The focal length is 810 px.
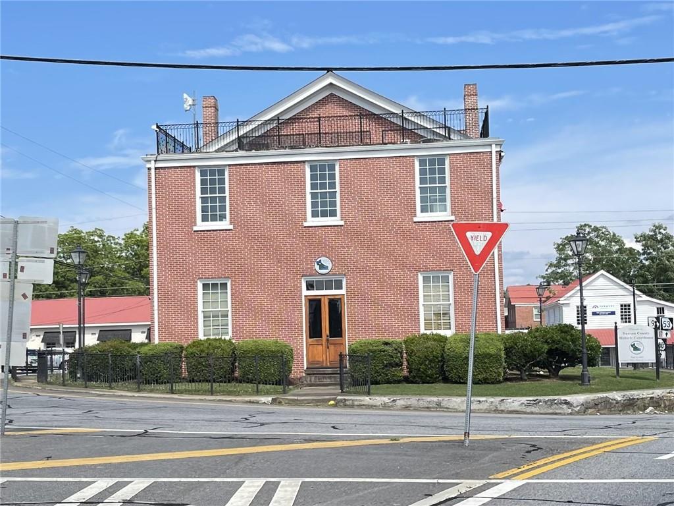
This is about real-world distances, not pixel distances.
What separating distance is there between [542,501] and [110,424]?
8.50 meters

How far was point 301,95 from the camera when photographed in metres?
28.4

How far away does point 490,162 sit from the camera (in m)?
25.4

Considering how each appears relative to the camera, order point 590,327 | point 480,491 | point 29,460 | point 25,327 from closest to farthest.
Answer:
point 480,491, point 29,460, point 25,327, point 590,327

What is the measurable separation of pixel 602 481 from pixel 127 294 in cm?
7435

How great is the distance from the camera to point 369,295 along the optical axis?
2552cm

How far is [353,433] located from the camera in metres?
12.8

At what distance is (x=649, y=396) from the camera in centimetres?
1986

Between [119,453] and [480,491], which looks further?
[119,453]

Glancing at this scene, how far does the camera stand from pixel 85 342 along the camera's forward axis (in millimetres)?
59438

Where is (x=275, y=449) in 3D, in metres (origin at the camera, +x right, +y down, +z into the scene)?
(-0.83, 2.66, 11.03)

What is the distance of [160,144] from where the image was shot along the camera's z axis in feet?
88.6

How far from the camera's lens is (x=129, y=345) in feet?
81.4

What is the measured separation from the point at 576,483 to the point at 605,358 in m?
54.1

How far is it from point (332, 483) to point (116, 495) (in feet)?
7.32

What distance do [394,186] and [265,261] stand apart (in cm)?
475

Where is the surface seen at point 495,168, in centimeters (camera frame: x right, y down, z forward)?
(495, -263, 2531)

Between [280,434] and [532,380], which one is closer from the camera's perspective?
[280,434]

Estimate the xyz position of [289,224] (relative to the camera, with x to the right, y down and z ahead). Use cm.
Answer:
(-152, -89, 2592)

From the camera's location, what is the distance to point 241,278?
2594 centimetres

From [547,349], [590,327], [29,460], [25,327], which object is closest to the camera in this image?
[29,460]

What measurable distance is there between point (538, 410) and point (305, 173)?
10983 millimetres

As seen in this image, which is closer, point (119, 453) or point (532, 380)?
point (119, 453)
